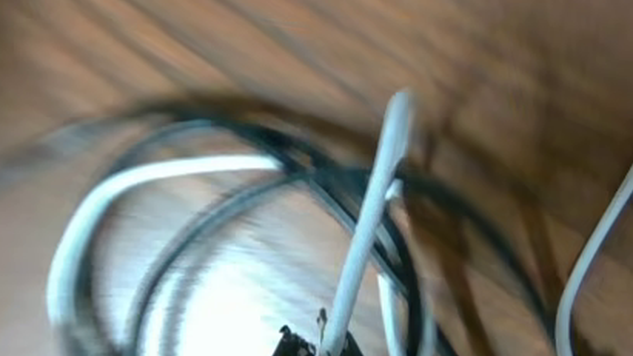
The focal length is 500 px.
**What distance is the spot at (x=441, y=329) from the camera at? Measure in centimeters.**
approx. 14.3 cm

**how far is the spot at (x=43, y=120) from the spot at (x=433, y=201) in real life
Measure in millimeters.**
approx. 125 mm

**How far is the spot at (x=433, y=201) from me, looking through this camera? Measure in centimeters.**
approx. 14.1 cm

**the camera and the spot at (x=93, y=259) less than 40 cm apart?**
yes

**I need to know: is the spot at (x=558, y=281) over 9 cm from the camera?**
yes

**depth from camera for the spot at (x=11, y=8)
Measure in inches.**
approx. 6.3 in

